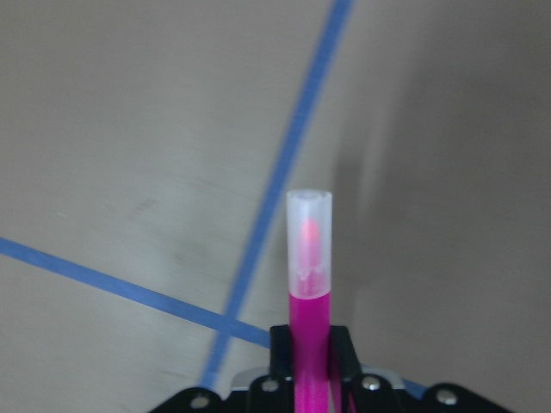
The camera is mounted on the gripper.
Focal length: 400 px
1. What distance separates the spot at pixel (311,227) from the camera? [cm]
14.6 cm
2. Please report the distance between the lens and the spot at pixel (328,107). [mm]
216 mm
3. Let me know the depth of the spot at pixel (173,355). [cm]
24.3 cm
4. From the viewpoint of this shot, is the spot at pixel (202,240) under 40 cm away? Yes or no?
Yes
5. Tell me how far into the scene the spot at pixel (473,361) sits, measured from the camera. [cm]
22.8 cm
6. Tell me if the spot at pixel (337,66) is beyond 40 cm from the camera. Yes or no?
No
